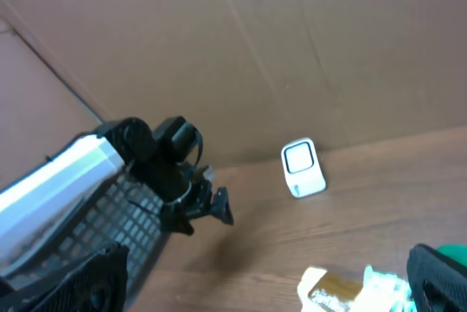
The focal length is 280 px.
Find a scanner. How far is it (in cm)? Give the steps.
Pixel: (303, 169)
Edges: (293, 142), (309, 194)
Span in pixels = sqrt((309 - 293)**2 + (194 - 142)**2) = 54 px
Physical span ~ 14.4 cm
Distance from the camera = focal length * physical span / span in pixels = 280 * 14.4 / 54 = 74.7 cm
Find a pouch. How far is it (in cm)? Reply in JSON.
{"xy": [333, 294], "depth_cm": 43.2}
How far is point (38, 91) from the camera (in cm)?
86.5
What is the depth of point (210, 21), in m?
0.649
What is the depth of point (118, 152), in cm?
40.2
